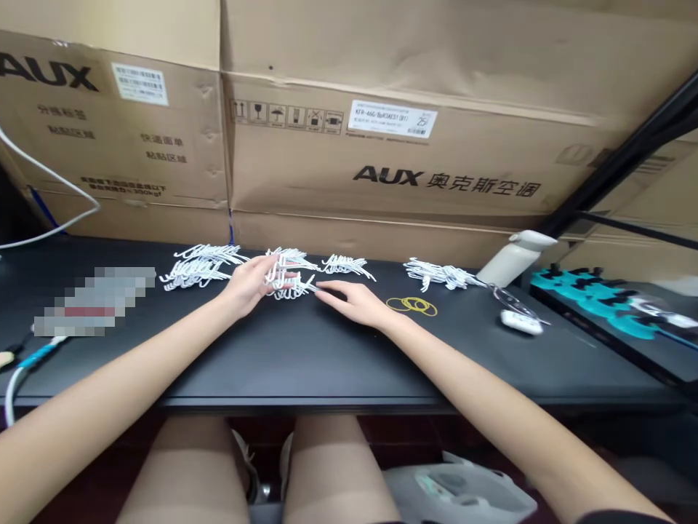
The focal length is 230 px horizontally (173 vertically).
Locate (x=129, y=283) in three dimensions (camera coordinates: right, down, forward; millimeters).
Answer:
(-358, 46, 323)

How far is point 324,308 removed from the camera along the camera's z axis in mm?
374

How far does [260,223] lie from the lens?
49.2 centimetres

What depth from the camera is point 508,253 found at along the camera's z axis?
0.57 m

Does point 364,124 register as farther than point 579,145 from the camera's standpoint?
No

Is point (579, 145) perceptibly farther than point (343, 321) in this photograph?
Yes

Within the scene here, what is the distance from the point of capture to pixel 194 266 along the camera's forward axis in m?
0.37

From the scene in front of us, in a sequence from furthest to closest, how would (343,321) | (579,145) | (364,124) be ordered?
(579,145)
(364,124)
(343,321)

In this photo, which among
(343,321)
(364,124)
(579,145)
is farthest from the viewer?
(579,145)

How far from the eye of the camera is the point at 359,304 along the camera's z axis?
341 millimetres

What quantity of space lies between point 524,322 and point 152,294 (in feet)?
2.15

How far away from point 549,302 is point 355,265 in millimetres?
488

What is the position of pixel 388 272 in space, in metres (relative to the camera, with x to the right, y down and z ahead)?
(0.087, 0.034, 0.548)

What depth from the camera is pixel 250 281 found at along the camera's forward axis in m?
0.29

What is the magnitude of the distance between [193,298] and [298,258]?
8.88 inches

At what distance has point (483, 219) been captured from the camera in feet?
1.94

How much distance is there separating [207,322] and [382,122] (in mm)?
479

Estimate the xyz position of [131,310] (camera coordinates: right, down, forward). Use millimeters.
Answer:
(-357, 107, 325)

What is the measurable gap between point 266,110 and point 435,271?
1.715ft

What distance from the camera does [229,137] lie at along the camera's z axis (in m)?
0.37

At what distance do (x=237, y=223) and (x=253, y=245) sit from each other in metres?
0.08

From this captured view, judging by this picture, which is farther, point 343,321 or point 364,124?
point 364,124

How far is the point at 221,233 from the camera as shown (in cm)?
48.7
